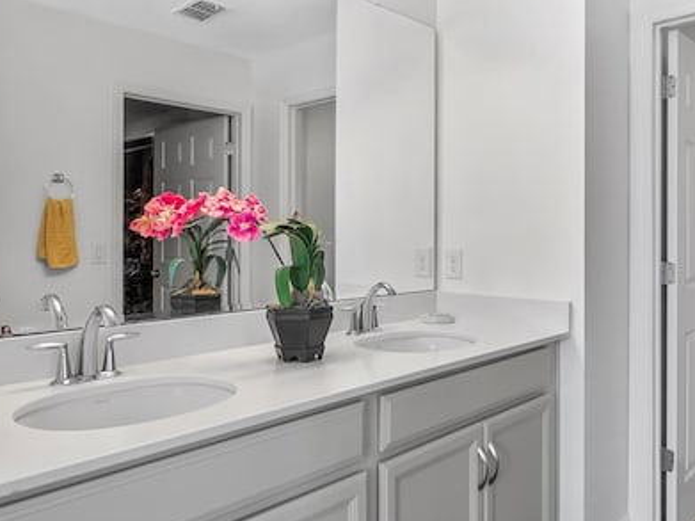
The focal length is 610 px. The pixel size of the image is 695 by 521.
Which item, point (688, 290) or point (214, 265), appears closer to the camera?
point (214, 265)

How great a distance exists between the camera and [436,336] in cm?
207

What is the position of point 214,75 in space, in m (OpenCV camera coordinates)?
(-0.38, -0.52, 1.73)

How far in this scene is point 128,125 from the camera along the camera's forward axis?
153 centimetres

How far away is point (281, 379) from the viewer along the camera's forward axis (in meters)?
1.34

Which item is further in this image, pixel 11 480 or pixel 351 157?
pixel 351 157

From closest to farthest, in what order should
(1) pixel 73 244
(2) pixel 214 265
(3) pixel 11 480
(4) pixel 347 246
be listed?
(3) pixel 11 480, (1) pixel 73 244, (2) pixel 214 265, (4) pixel 347 246

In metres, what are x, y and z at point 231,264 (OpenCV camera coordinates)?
(-0.33, 0.01, 1.75)

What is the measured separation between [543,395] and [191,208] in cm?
122

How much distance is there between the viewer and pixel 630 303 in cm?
231

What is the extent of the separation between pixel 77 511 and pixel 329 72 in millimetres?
1642

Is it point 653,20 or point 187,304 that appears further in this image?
point 653,20

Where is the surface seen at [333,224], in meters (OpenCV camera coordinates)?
(-0.05, -0.12, 2.15)

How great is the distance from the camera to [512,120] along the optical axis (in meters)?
2.20

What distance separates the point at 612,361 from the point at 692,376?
57 cm

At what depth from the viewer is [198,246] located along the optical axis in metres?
1.65

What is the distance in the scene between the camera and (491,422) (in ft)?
5.56

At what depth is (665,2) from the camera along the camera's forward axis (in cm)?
225

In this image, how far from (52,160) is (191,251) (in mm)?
406

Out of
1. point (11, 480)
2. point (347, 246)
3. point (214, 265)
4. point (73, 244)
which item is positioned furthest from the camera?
point (347, 246)

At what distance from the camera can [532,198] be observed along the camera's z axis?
7.06ft

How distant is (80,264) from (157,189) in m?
0.27

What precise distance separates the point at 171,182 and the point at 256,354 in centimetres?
50
